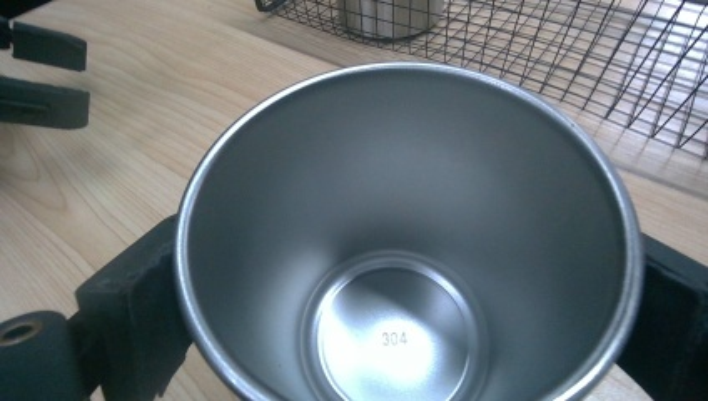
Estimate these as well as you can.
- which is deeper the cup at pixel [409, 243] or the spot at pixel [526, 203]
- the cup at pixel [409, 243]
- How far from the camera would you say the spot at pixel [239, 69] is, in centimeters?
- 28.3 cm
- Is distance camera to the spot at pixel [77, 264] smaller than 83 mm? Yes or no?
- no
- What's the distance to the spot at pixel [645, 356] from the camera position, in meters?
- 0.068 m
